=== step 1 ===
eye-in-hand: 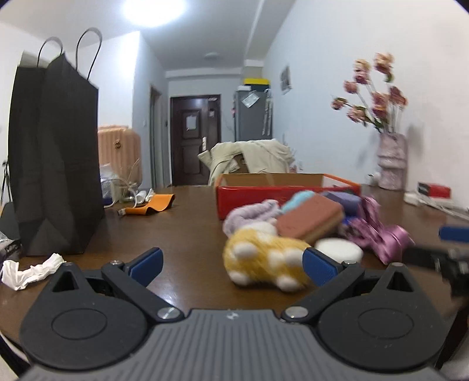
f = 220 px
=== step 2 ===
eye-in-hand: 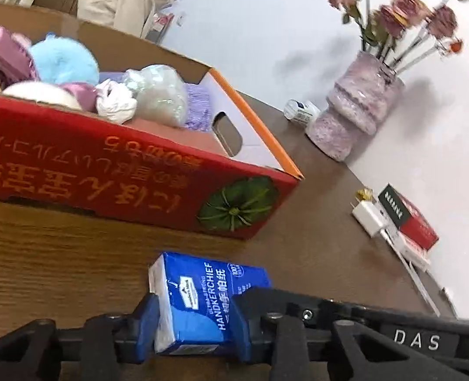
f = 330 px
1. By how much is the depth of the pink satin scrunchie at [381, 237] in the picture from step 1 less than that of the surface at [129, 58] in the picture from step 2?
9.3cm.
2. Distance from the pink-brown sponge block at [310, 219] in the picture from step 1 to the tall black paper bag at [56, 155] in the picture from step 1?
Approx. 39.1cm.
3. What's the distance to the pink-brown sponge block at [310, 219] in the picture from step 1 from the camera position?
Approx. 29.8cm.
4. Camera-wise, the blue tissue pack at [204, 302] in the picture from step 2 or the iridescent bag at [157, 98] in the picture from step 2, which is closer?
The blue tissue pack.
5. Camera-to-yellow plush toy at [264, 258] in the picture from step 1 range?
Approx. 21.4cm.
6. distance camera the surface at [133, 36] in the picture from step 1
Approx. 231.2cm.
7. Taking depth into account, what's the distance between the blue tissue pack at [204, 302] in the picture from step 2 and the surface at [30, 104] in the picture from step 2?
Approx. 13.2cm.
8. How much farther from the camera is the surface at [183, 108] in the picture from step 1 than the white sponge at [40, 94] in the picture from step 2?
453.2cm.
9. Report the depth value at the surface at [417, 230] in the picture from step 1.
Approx. 33.4cm.
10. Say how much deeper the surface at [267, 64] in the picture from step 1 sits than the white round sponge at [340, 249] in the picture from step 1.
Approx. 296.5cm.
